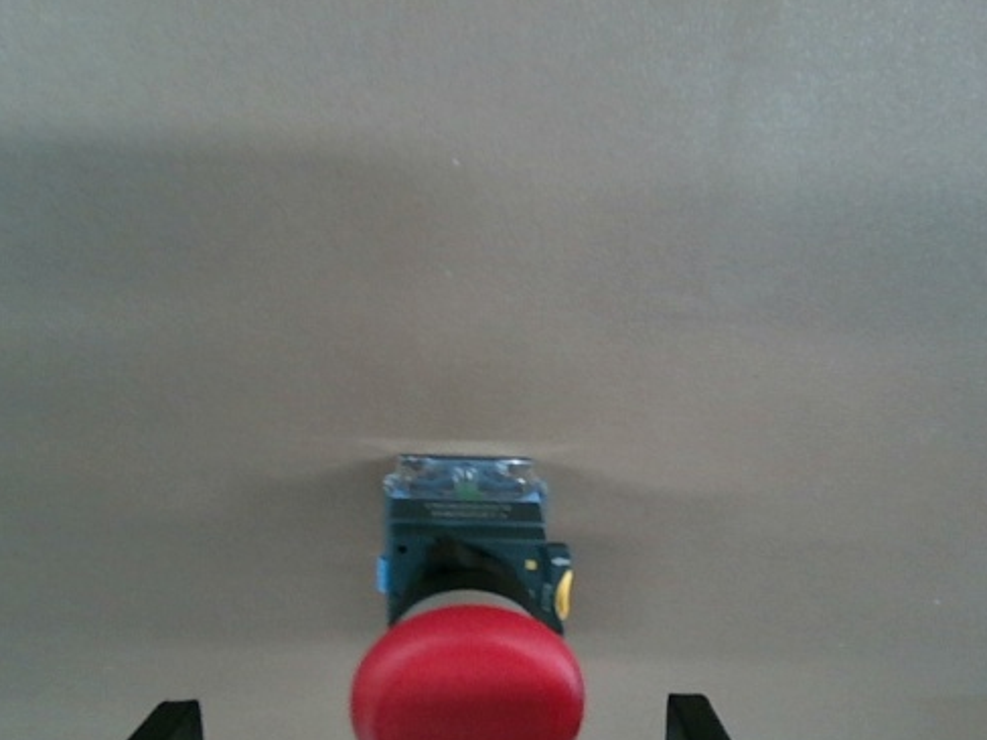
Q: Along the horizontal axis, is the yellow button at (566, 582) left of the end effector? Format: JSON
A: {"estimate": false}
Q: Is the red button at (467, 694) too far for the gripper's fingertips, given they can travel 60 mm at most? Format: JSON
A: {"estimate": false}
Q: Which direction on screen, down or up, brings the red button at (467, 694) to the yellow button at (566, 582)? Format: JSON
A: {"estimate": "up"}
